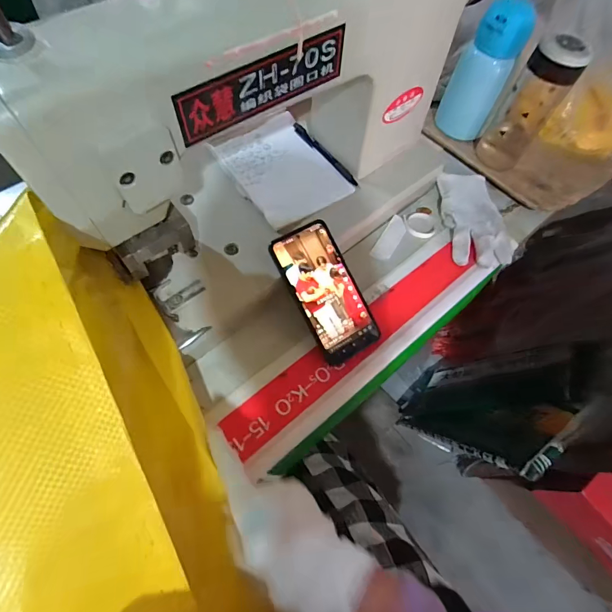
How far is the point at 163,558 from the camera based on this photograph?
0.239 metres

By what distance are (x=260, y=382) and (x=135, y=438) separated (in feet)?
0.479

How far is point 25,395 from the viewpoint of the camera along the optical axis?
210 millimetres

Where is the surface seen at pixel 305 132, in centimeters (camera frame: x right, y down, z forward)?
(0.0, -25.1, 54.0)

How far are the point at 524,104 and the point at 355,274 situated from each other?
353 millimetres

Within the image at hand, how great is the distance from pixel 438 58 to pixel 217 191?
0.314m

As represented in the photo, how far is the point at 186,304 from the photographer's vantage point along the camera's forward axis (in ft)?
1.394

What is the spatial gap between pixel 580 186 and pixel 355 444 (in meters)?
0.840

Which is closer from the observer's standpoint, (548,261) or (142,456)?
(142,456)

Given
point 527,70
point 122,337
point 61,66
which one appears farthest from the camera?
point 527,70

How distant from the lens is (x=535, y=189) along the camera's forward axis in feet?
1.899

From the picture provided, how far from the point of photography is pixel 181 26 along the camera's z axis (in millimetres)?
260

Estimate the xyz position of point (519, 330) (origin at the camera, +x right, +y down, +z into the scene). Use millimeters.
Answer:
(602, 69, 1053)

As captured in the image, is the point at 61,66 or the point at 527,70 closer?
the point at 61,66

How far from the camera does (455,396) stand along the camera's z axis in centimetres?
104.1

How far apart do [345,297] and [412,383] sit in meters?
0.857

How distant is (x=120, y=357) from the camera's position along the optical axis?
1.216ft

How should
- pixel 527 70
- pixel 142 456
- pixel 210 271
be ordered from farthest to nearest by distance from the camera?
pixel 527 70, pixel 210 271, pixel 142 456

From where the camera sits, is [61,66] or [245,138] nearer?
[61,66]

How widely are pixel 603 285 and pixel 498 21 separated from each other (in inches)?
23.71

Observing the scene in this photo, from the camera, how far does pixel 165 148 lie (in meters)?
0.279

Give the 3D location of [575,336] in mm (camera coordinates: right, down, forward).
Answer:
(645, 73, 895)

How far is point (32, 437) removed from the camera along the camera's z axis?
20.9 cm
